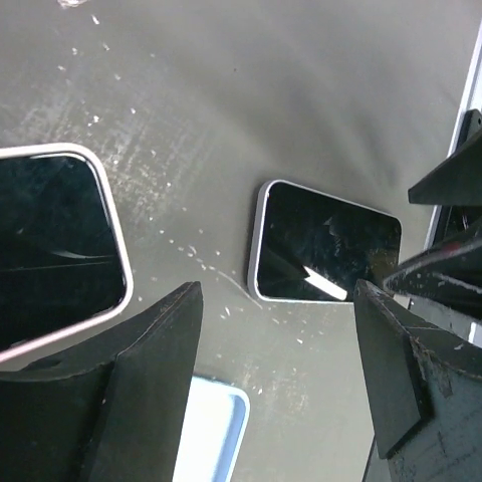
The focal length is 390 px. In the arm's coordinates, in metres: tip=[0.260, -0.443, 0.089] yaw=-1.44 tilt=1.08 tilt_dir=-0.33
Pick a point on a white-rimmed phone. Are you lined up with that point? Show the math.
White-rimmed phone: at (319, 241)
Where the gripper would land if lowered vertically: (190, 283)
Gap right in the image ~ 0.089 m
Gap up in the image ~ 0.024 m
Image right, in the arm's axes = (cos(yaw), sin(yaw)) = (cos(-1.44), sin(-1.44)) = (0.130, -0.991)
Image up, in the arm's axes = (-sin(yaw), cos(yaw)) = (0.991, 0.130)
Move = gap right * image right + gap up * image up = 0.089 * (0.130, -0.991) + 0.024 * (0.991, 0.130) = (0.035, -0.085) m
New position = tip + move = (0.260, -0.443) + (0.035, -0.085) = (0.295, -0.528) m
Distance to move = sqrt(0.035**2 + (-0.085)**2) = 0.092 m
Lined up (within 0.02 m)? 0.092 >= 0.02, so no
